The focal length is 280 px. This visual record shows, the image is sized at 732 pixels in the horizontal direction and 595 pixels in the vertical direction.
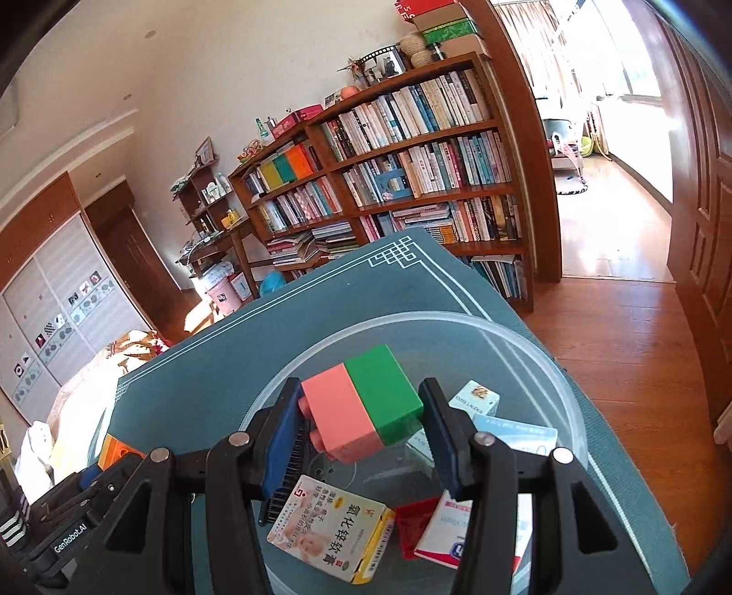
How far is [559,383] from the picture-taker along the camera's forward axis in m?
0.13

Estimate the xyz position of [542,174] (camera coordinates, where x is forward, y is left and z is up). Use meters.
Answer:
(0.877, -0.748, 0.571)

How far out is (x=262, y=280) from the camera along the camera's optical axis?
227.7cm

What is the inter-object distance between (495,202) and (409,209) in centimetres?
38.7

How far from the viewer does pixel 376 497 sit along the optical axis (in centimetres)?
14.8

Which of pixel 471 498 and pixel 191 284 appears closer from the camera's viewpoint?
pixel 471 498

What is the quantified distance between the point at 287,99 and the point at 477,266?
1.35 m

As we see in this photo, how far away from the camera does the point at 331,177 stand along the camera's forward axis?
3.965ft

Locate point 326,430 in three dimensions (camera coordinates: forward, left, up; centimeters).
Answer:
(9.3, 1.2, -4.1)

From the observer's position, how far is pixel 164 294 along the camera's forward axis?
13.184ft

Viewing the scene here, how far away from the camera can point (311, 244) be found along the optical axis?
1613 mm

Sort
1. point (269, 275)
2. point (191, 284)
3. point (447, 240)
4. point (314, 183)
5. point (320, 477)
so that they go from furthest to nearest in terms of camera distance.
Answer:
point (191, 284) > point (269, 275) > point (314, 183) > point (447, 240) > point (320, 477)

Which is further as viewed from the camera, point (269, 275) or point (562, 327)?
point (269, 275)

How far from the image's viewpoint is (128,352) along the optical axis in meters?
1.06

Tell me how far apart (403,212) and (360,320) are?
102.9cm

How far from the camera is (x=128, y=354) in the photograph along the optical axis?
1.01 metres

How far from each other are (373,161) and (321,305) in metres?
1.01

